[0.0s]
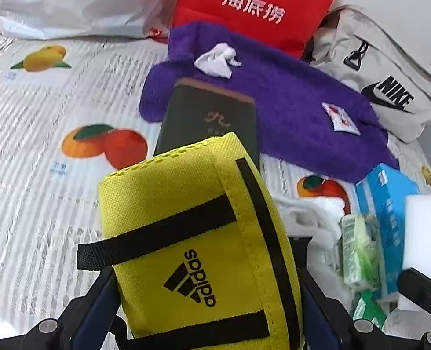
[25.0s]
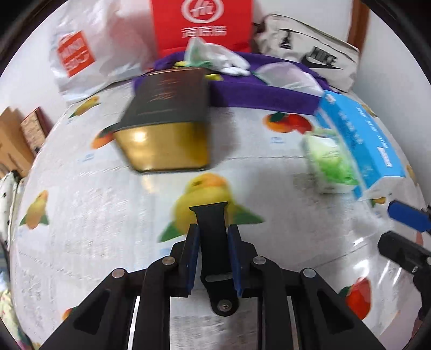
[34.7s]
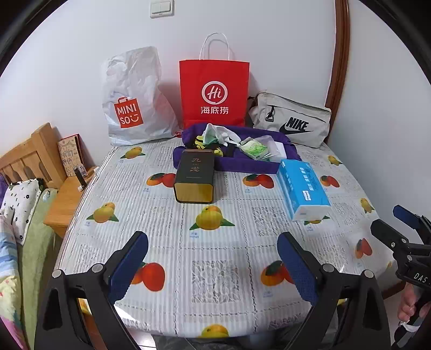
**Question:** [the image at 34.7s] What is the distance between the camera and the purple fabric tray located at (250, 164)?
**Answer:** 42.2cm.

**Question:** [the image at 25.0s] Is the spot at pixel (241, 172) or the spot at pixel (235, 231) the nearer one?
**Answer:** The spot at pixel (235, 231).

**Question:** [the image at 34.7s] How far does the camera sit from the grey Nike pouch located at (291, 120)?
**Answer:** 52.9cm.

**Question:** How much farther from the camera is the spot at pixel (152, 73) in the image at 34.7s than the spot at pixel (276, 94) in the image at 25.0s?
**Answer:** 17.6cm.

